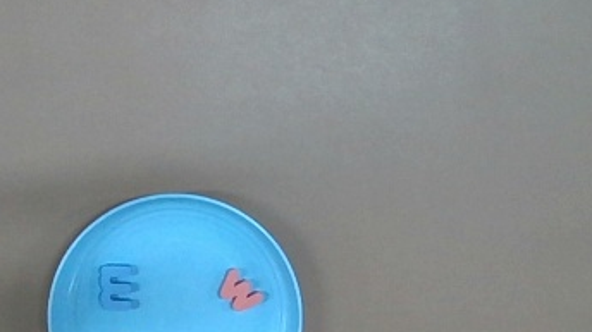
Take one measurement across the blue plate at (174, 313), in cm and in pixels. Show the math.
Physical span ≈ 19.6 cm
Opposite edges: (49, 316), (302, 316)
Span in the image = 302 - 49 = 253 px
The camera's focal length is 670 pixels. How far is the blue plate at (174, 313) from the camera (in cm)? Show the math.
Distance from the camera = focal length * physical span / span in the image = 670 * 19.6 / 253 = 51.9 cm
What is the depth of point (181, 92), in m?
0.519
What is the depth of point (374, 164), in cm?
52.8
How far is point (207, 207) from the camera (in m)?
0.513
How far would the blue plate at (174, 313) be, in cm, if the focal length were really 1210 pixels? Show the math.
Distance from the camera = focal length * physical span / span in the image = 1210 * 19.6 / 253 = 93.7 cm
